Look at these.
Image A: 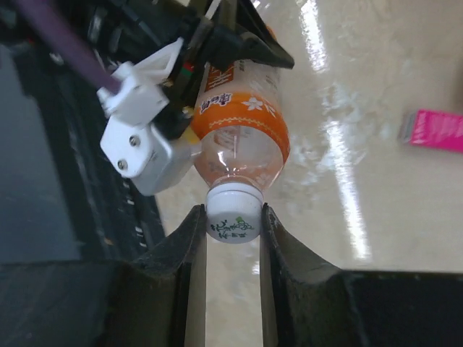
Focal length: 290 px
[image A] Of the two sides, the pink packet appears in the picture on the right.
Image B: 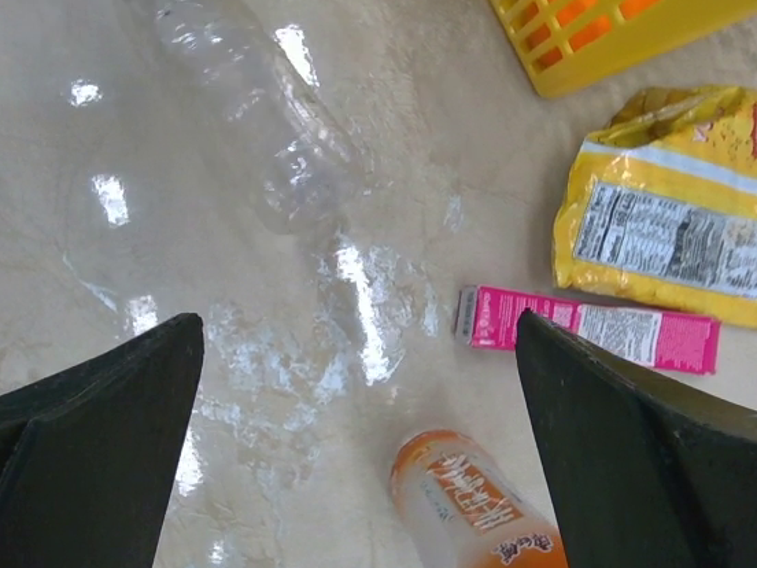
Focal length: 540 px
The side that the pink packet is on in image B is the right.
